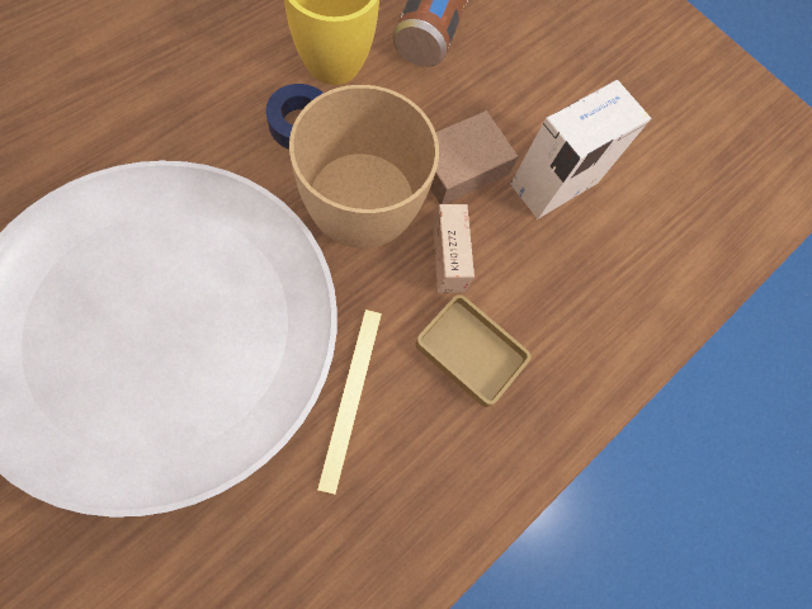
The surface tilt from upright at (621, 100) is 90 degrees.
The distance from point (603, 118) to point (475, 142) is 109 mm.
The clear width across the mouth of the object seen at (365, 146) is 106 mm.
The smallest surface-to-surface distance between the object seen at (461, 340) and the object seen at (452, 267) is 7 mm.
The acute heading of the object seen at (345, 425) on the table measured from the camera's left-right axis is 77 degrees.
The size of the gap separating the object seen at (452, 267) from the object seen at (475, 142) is 17 mm.
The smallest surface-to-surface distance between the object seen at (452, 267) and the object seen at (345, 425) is 52 mm.
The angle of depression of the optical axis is 70 degrees.
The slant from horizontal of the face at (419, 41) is 90 degrees.
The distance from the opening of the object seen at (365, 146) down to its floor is 77 mm.
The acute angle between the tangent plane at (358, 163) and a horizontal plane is 0 degrees.
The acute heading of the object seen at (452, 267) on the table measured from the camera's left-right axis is 87 degrees.
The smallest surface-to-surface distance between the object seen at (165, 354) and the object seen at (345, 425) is 23 mm.
